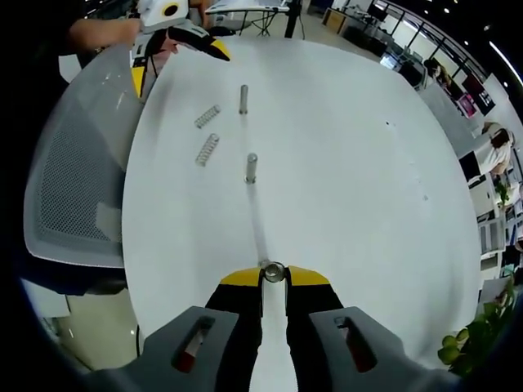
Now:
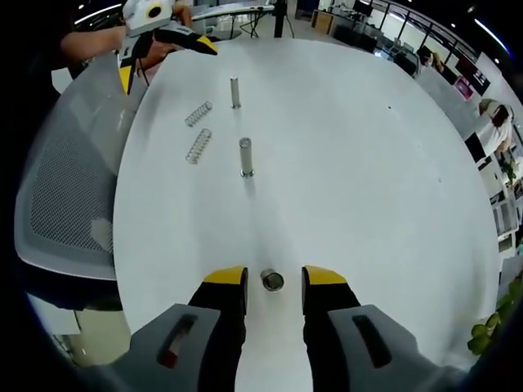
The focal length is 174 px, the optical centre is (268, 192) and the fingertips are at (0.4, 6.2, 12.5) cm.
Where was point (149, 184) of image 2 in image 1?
[157, 183]
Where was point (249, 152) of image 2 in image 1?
[255, 165]
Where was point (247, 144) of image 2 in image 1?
[254, 159]
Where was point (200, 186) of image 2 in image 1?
[207, 188]
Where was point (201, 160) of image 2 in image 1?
[208, 163]
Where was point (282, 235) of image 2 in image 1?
[276, 238]
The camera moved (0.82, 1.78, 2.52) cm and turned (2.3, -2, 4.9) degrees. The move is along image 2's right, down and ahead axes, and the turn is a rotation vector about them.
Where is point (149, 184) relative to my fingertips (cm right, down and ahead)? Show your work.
Match in image 1: (157, 183)
Lens distortion: too large to triangulate
Depth by eye ≈ 19.4 cm
Right of the camera ≈ -16.2 cm
Down from the camera ≈ -1.2 cm
Offset = (right, down, depth) - fingertips = (-16.2, -1.2, 19.4) - (0.4, 6.2, 12.5) = (-16.6, -7.4, 6.9) cm
Is that point where the fingertips would close? no
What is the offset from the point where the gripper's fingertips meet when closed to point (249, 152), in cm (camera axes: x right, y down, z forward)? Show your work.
Match in image 1: (255, 165)
Lens distortion: small
Without the rotation = (255, 165) rotated by (-2.3, 2, -4.9) degrees = (259, 173)
Shift in y = 173 - 152 = 21 px
Pixels from centre = 173 - 192 = -19 px
Depth = (focal length * move down - pixels from centre * move ahead) / shift = (174 * 1.78 - (-19) * 2.52) / 21 = (309.72 - (-47.88)) / 21 = 357.6 / 21 = 17.0 cm
Right of the camera ≈ -1.9 cm
Down from the camera ≈ -4.1 cm
Offset = (right, down, depth) - fingertips = (-1.9, -4.1, 17.0) - (0.4, 6.2, 12.5) = (-2.3, -10.3, 4.5) cm
Is that point where the fingertips would close? no
